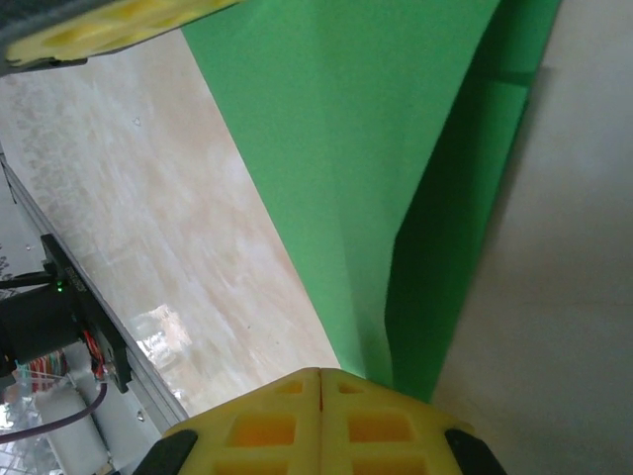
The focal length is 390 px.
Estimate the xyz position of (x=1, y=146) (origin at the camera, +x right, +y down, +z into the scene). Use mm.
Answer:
(-400, -120, 488)

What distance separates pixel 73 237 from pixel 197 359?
0.207m

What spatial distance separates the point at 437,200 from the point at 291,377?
0.048m

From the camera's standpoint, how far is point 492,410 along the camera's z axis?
76mm

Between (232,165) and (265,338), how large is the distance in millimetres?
60

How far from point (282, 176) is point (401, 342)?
0.049 metres

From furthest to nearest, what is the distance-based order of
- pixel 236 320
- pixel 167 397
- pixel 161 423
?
pixel 161 423, pixel 167 397, pixel 236 320

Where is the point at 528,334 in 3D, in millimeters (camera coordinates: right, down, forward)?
(36, 16, 66)

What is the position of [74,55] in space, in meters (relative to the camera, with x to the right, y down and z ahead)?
(-0.042, -0.032, 0.067)

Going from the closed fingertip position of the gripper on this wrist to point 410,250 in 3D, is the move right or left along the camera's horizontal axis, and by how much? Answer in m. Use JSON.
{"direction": "right", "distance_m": 0.018}

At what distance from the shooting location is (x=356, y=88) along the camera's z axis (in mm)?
73

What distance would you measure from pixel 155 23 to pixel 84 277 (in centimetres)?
34.5

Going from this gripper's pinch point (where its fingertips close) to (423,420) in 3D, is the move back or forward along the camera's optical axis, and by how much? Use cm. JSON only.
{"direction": "back", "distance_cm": 2.7}

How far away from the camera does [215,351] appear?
173mm

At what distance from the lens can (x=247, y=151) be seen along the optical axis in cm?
10.7

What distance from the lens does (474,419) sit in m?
0.080

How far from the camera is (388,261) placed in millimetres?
82

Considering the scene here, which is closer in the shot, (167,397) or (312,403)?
(312,403)

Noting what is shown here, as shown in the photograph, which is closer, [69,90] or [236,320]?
[236,320]

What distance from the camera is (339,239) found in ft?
0.298

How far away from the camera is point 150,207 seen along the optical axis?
0.174 metres

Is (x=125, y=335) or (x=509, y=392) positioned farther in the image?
(x=125, y=335)

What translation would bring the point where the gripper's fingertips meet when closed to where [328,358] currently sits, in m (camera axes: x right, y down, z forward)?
(0.003, -0.002, 0.018)

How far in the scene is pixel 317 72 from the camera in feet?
0.259

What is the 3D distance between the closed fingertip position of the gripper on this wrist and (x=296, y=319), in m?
0.027

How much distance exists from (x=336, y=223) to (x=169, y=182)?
9.0 centimetres

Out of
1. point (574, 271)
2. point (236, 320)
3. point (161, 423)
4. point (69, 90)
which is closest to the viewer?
point (574, 271)
